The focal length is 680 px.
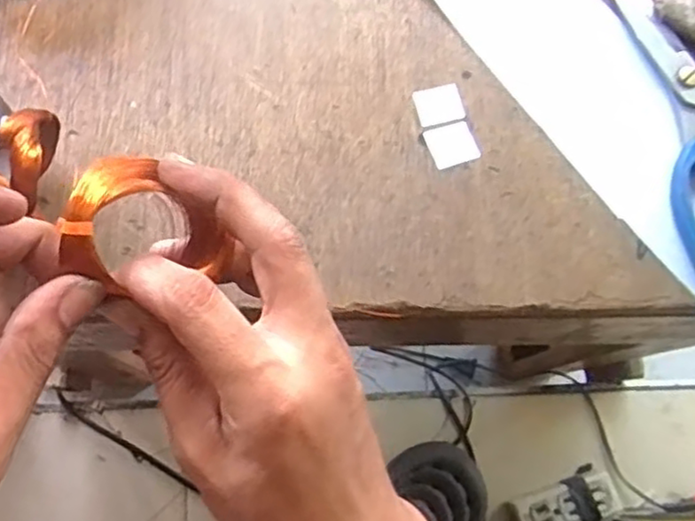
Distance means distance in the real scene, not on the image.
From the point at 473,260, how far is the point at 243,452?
5.68 inches

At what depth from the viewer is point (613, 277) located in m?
0.326

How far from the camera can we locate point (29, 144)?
0.255 meters

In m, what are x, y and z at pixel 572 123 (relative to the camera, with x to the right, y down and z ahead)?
(0.109, -0.068, 0.341)

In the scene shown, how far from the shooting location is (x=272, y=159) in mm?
322

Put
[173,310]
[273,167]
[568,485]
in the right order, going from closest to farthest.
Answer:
[173,310] → [273,167] → [568,485]

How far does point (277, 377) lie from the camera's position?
0.223m

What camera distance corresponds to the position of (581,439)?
31.76 inches

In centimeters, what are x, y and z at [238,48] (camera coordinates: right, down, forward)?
(-5.6, -10.7, 33.4)

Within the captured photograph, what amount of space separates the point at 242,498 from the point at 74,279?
9.3 cm

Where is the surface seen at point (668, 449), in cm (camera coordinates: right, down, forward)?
(35.1, 20.6, 80.1)

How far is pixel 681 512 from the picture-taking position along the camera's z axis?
0.783m

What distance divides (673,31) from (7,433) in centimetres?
35.1

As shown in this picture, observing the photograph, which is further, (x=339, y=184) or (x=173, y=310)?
(x=339, y=184)

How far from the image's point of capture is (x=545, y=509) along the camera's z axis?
0.757 m

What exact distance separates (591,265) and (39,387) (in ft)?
0.794

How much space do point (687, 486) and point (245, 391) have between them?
72.7 centimetres

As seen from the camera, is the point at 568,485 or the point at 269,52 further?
the point at 568,485

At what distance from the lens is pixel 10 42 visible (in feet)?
1.055

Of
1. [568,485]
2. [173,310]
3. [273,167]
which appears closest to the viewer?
[173,310]

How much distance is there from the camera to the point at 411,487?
69.4 cm

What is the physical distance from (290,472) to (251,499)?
0.017 metres

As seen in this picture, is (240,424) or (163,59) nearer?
(240,424)
